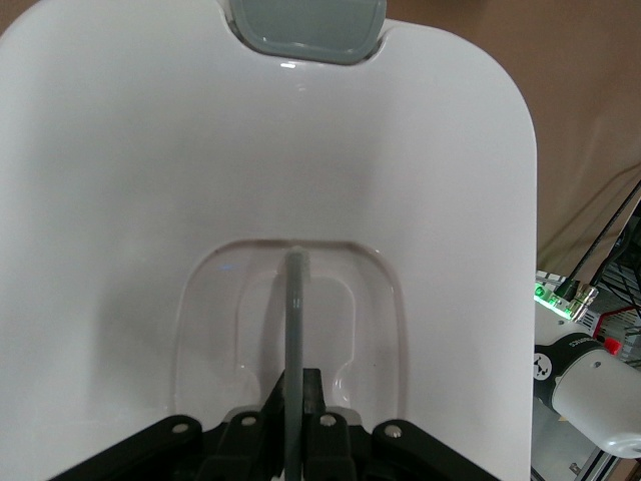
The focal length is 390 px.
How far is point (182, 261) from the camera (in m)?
0.183
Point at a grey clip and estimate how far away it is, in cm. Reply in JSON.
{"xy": [305, 29], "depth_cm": 17.1}
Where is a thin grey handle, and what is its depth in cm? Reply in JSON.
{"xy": [296, 331], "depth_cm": 15.1}
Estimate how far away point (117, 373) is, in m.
0.177
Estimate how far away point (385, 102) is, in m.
0.184
